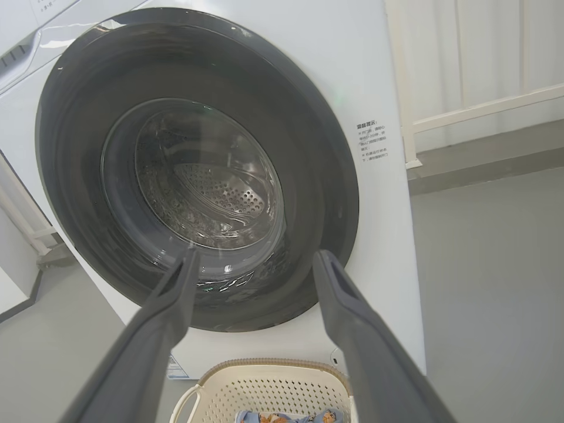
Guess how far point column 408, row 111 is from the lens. About 1.026 m from the camera.
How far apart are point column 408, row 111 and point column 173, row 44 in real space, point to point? About 0.926 m.
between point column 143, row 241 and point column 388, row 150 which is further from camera That's point column 143, row 241.
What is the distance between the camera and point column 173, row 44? Depth: 0.288 m.
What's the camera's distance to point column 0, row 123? Around 0.381 m.
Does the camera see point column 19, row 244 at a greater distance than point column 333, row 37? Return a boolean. true
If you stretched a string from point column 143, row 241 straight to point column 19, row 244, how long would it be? Just about 1.381 m.
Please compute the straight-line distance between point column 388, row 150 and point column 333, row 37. Estimated: 0.134 m.
